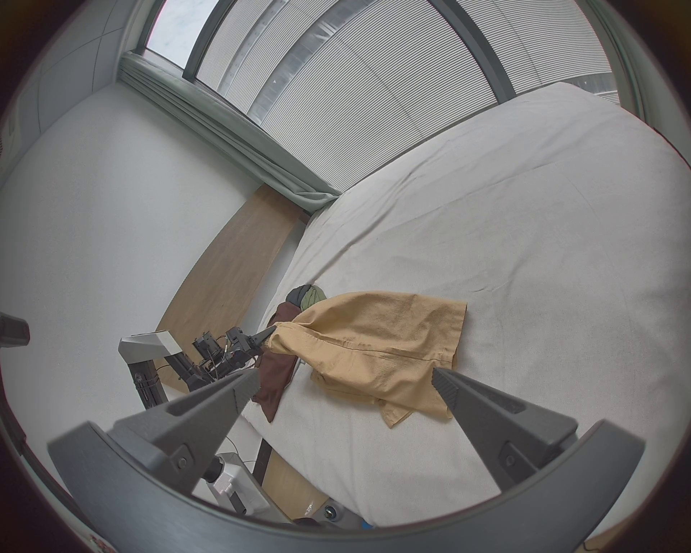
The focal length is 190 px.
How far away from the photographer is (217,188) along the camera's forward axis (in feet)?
3.532

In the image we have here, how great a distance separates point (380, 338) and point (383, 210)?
1.796 feet

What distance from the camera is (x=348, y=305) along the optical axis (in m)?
0.414

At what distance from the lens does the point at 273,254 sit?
122.3 centimetres

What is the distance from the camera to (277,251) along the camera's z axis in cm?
124.9

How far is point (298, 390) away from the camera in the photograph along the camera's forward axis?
0.499 meters

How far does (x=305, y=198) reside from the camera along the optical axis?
1291mm

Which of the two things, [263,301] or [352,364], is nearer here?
[352,364]

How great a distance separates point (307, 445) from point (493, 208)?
73.8cm

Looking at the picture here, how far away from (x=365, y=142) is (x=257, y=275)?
1100mm

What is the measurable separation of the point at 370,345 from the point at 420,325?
0.343 ft

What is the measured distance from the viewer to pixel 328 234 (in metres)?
1.008

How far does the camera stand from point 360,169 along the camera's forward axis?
3.934 ft

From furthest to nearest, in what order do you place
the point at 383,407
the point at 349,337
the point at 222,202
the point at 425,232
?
the point at 222,202
the point at 425,232
the point at 349,337
the point at 383,407

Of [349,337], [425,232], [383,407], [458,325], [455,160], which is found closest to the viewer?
[458,325]

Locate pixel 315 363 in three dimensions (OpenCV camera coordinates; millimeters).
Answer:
(-62, 180, 365)

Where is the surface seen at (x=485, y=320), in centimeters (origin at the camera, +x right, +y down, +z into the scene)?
(24.0, 7.5, 26.7)

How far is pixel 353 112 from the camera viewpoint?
0.908m

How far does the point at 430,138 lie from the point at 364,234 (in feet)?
2.777

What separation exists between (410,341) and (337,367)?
152 mm

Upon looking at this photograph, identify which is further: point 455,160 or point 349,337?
point 455,160

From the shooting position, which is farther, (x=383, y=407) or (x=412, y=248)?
(x=412, y=248)

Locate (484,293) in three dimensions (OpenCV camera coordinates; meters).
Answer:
(0.254, 0.031, 0.291)
